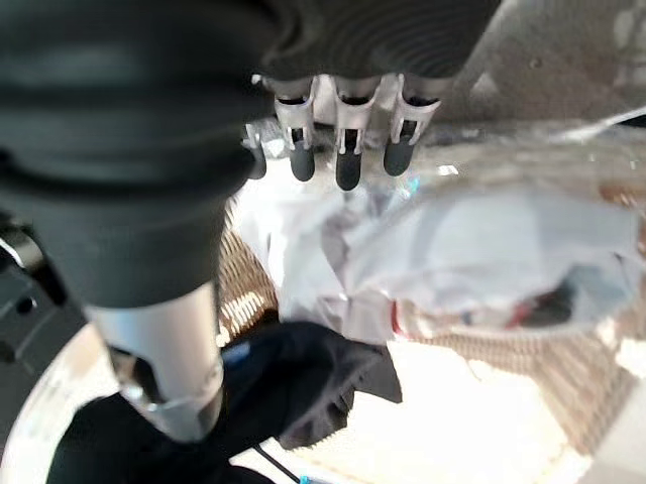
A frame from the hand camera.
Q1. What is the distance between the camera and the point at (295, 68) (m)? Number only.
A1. 0.074

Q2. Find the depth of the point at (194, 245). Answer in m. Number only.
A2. 0.060

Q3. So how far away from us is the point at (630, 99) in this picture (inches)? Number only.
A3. 7.3

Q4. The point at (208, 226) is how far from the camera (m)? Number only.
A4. 0.060

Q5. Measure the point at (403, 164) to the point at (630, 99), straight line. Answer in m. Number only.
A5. 0.156

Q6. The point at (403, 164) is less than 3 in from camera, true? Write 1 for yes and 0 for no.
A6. 0

